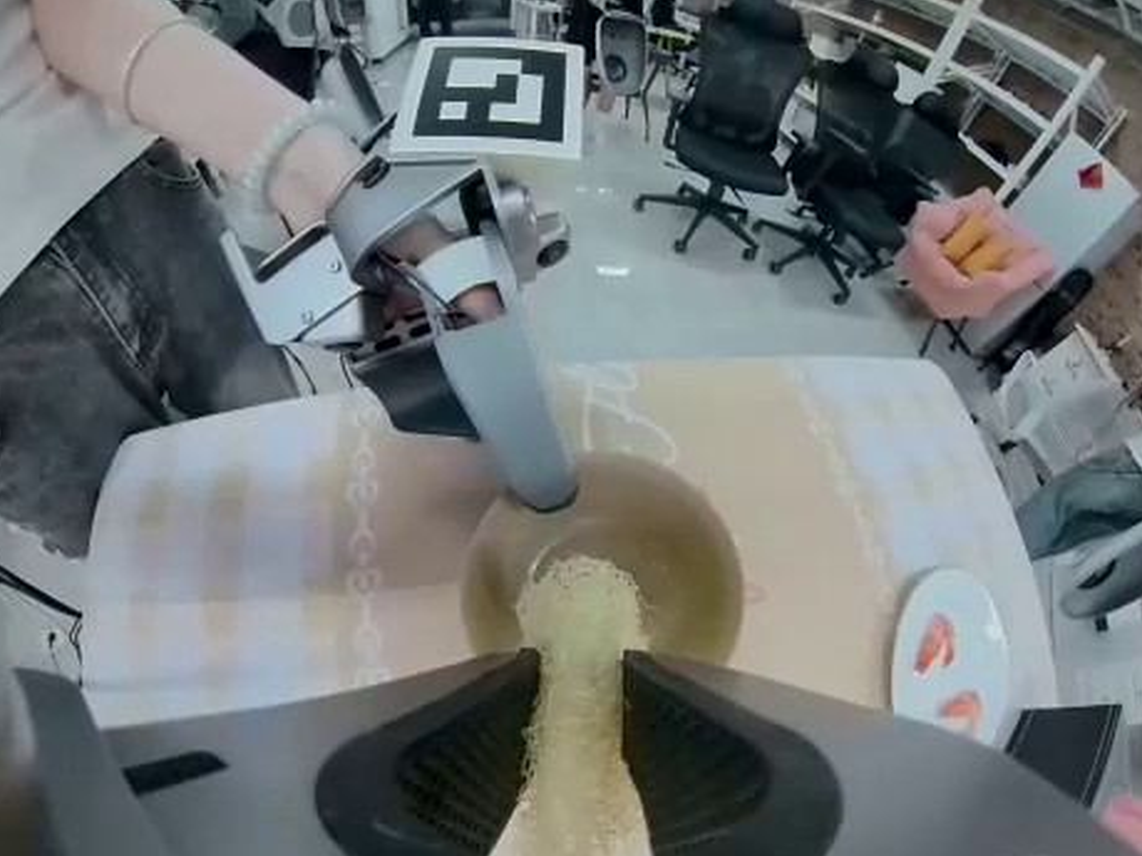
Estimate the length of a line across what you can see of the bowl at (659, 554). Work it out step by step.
True size ≈ 12.1 cm
Edge pixels: (469, 548), (742, 562)
Size in pixels = √((742 - 469)² + (562 - 548)²) = 273 px
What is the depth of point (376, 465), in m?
0.207
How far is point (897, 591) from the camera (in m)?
0.217
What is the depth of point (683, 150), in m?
1.301
